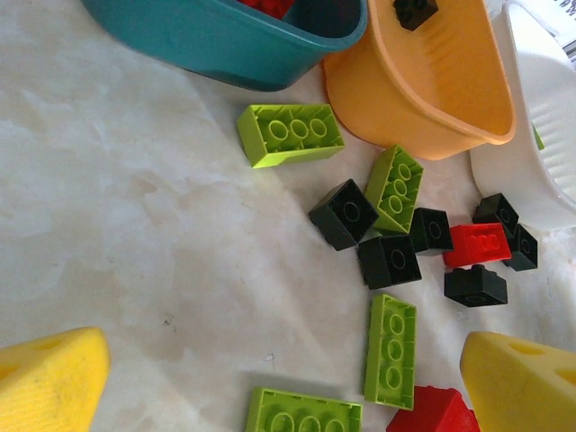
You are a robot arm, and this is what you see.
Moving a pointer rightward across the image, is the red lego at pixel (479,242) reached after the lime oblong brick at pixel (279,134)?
Yes.

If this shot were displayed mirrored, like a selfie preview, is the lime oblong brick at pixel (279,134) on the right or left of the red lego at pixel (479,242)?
Right.

